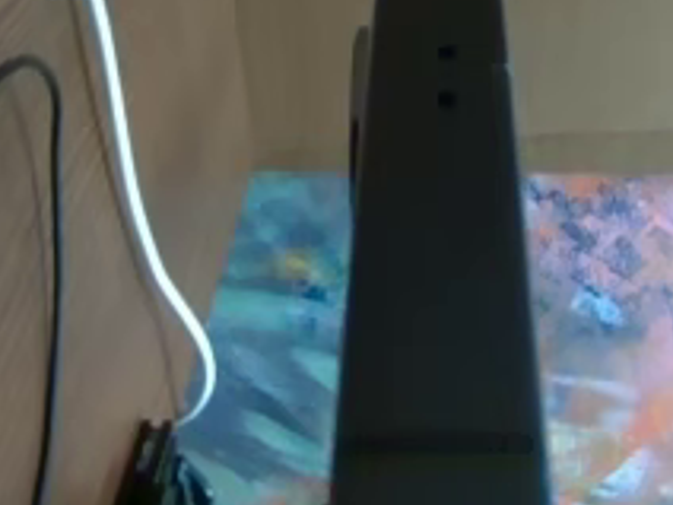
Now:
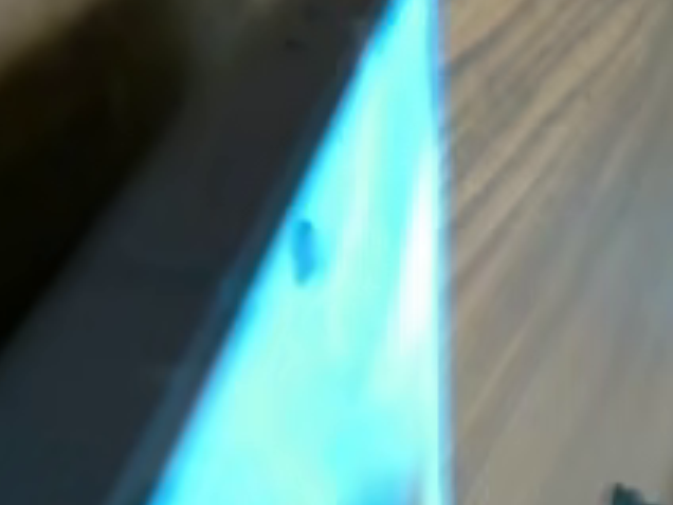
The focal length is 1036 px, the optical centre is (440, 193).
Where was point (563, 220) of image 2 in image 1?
out of view
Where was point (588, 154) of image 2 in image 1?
out of view
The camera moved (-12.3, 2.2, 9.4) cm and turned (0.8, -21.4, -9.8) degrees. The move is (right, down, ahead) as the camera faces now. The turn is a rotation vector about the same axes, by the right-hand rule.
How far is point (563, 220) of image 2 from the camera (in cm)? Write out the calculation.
In image 1: out of view, so can't triangulate
Depth ≈ 19.2 cm
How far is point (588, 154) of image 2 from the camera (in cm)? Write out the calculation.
In image 1: out of view, so can't triangulate
Depth ≈ 20.1 cm
